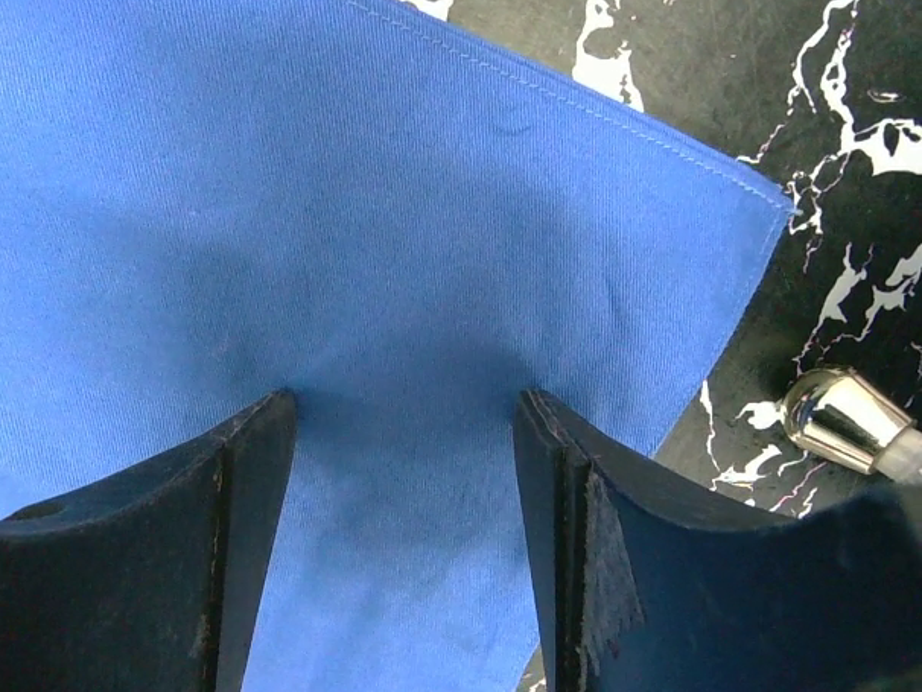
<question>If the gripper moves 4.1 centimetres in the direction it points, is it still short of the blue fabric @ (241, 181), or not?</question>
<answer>no</answer>
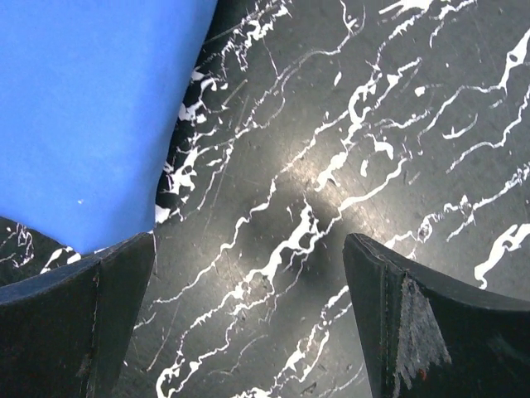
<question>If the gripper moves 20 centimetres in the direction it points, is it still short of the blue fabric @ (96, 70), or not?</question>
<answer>no</answer>
